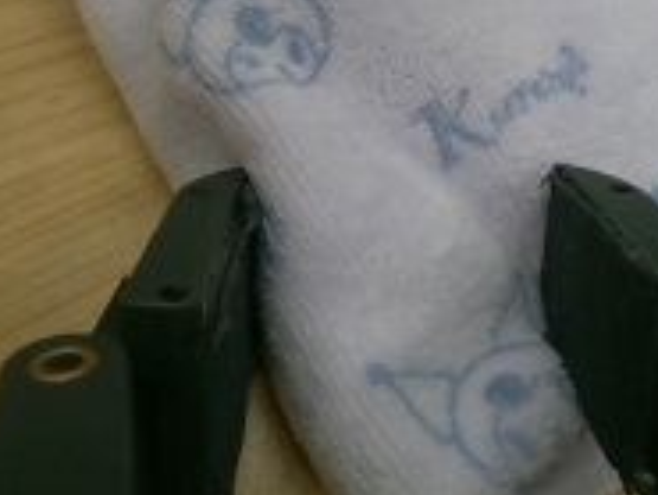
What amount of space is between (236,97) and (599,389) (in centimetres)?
5.6

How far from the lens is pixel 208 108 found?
0.10 m

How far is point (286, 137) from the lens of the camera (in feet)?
0.33

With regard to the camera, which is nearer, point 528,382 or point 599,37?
point 528,382

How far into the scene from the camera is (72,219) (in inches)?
4.45

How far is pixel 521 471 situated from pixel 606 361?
0.071ft

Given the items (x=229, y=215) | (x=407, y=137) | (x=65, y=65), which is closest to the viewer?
(x=229, y=215)

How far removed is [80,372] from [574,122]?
7.4 centimetres

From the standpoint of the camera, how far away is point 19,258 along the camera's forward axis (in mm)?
109

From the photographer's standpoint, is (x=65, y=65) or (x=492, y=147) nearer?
(x=492, y=147)

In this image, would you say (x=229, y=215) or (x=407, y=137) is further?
(x=407, y=137)

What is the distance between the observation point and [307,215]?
3.79 inches

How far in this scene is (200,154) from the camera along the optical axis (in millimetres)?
108

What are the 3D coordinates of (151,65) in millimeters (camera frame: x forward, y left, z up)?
(109, 26, 26)

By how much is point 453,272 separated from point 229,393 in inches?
1.34

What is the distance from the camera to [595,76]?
0.11 metres

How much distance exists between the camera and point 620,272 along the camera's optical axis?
2.89 inches

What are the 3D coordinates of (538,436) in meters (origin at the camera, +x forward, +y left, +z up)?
(0.090, -0.024, -0.021)

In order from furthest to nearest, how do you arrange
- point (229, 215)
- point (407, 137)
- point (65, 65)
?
1. point (65, 65)
2. point (407, 137)
3. point (229, 215)

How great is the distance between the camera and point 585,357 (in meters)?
0.08

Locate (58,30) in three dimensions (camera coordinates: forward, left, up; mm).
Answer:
(127, 46, 37)
